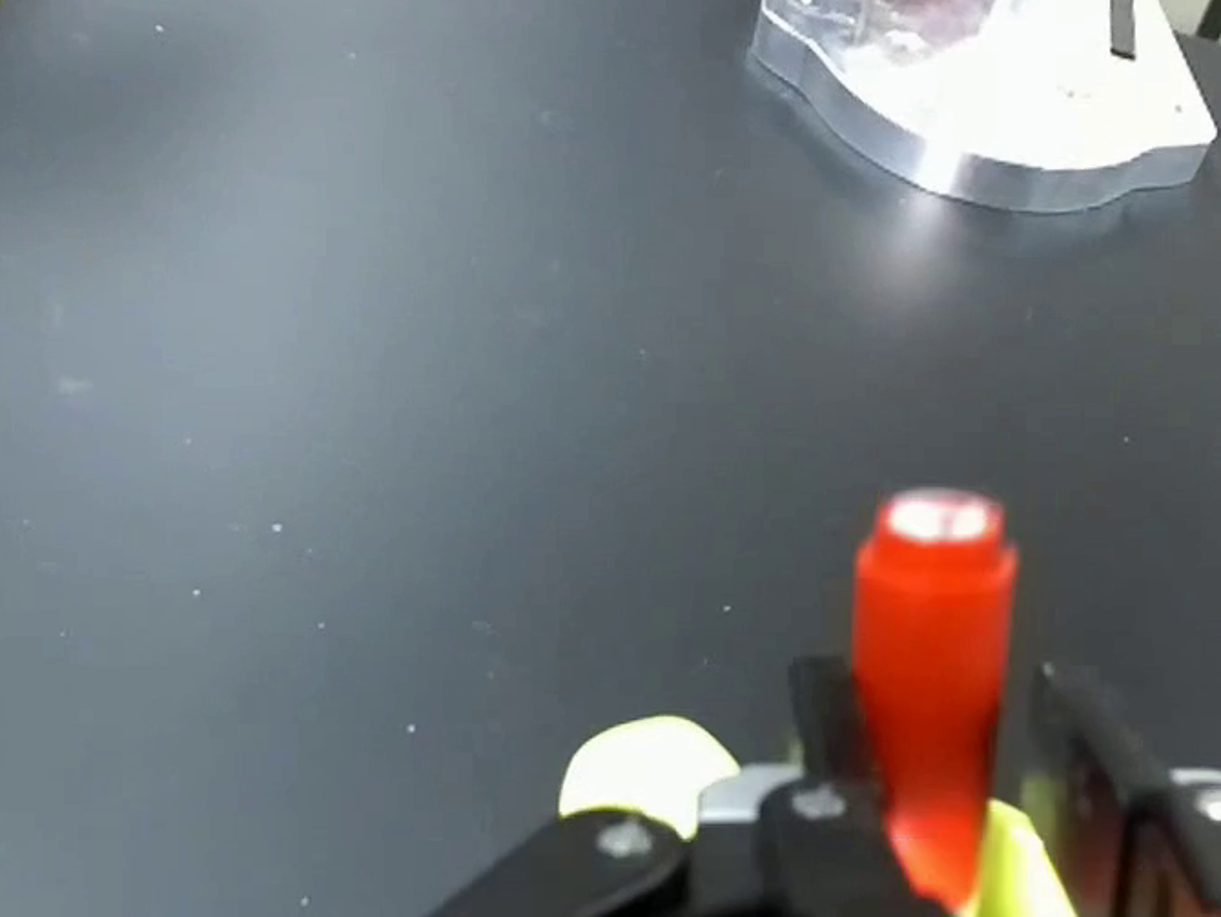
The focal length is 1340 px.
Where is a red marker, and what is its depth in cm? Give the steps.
Position in the image: (935, 558)
Edges: (860, 690), (999, 704)
Size in the image = √((999 − 860)² + (704 − 690)²) = 140 px
Physical size ≈ 1.7 cm
Distance = focal length × physical size ÷ size in the image = 1340 × 1.7 ÷ 140 = 16.3 cm
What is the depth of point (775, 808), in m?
0.127
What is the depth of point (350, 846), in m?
0.279
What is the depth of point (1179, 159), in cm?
53.4
